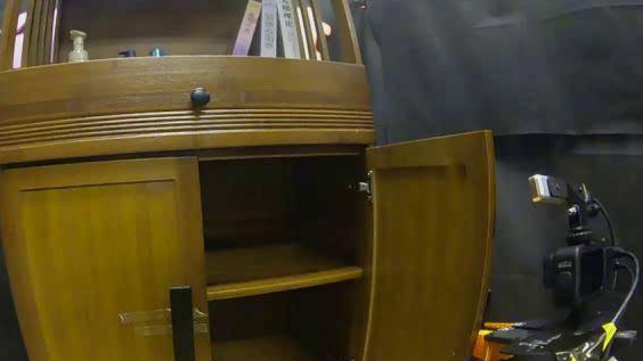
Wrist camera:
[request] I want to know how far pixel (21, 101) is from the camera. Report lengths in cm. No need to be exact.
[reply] The depth is 33 centimeters.
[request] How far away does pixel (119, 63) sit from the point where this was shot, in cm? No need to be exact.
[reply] Roughly 40 centimeters.
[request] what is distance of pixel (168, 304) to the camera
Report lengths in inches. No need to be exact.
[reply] That's 17 inches.
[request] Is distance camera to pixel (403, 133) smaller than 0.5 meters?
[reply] nope
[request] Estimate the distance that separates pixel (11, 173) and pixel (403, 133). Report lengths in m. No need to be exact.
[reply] Close to 1.18 meters.
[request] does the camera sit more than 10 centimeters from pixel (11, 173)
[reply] yep
